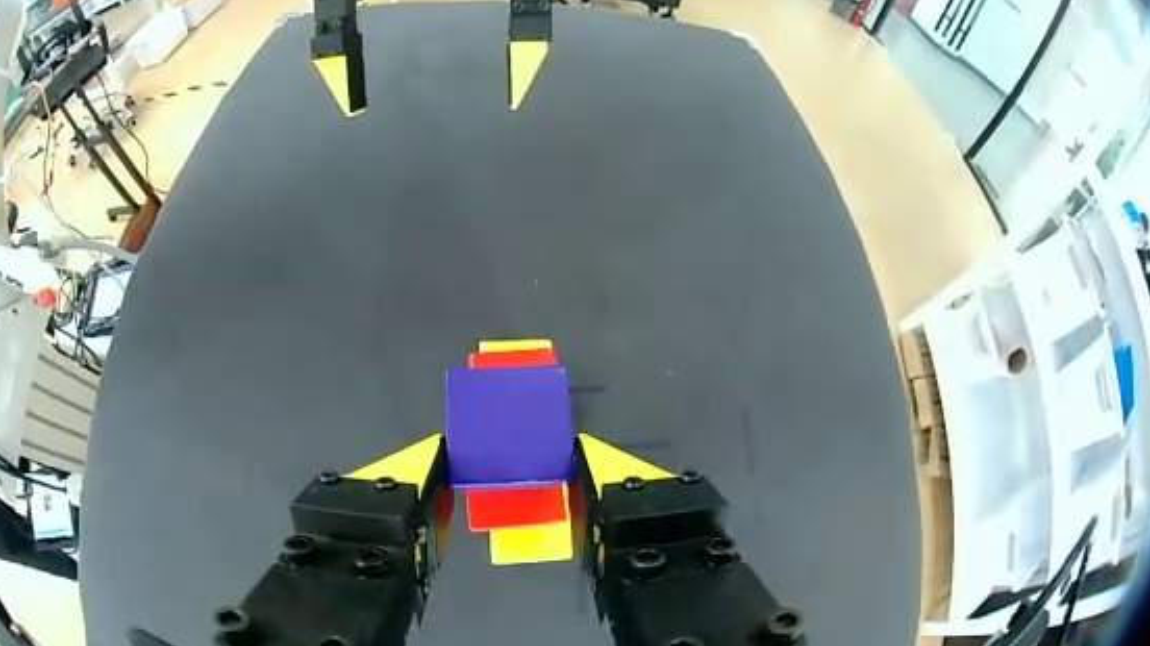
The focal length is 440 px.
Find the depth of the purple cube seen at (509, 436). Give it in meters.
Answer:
0.095 meters
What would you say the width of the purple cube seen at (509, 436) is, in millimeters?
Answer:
29 millimeters
